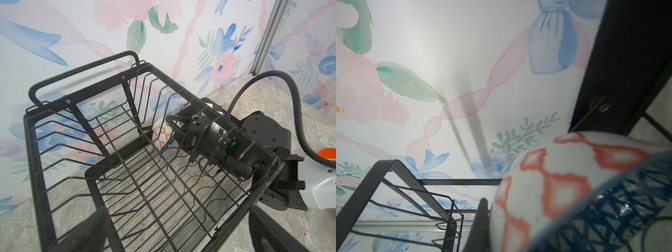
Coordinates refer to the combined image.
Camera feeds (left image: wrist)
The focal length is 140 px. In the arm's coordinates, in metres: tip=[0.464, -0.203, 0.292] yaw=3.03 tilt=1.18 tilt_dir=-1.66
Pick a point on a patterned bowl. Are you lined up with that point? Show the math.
Patterned bowl: at (162, 138)
Going straight down, the gripper lands at: (184, 248)
Error right in the picture ≈ -0.042 m
Error up in the picture ≈ 0.183 m
Picture right, in the arm's axes = (cos(yaw), sin(yaw)) = (cos(3.03), sin(3.03)) = (-0.994, 0.111)
Picture up, in the arm's axes = (-sin(yaw), cos(yaw)) = (-0.111, -0.994)
Move = error right · picture right + error up · picture up = -0.042 · (-0.994, 0.111) + 0.183 · (-0.111, -0.994) = (0.021, -0.187) m
New position = tip + move = (0.464, -0.203) + (0.021, -0.187) = (0.485, -0.390) m
Distance to move = √(0.021² + (-0.187)²) = 0.188 m
Lined up (within 0.02 m)? 0.188 ≥ 0.02, so no
